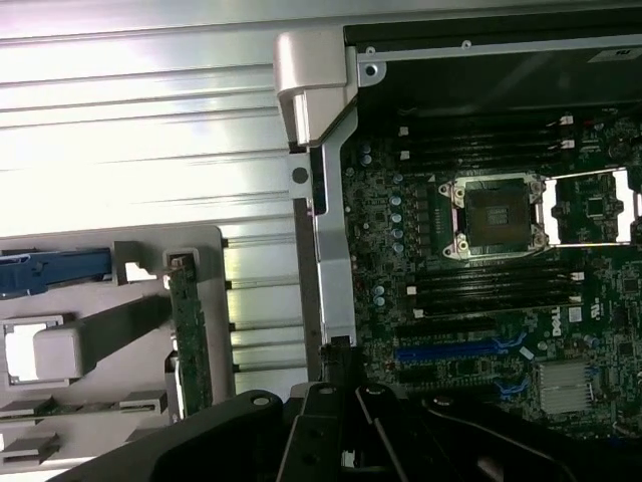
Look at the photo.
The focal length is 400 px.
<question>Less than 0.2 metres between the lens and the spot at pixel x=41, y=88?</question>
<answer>No</answer>
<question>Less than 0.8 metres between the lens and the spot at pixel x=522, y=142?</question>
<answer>Yes</answer>
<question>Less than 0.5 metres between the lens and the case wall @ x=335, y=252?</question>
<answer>Yes</answer>
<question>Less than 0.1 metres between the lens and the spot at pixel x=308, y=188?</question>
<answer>No</answer>
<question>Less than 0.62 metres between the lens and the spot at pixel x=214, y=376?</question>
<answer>Yes</answer>
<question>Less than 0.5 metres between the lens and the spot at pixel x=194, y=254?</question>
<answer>Yes</answer>
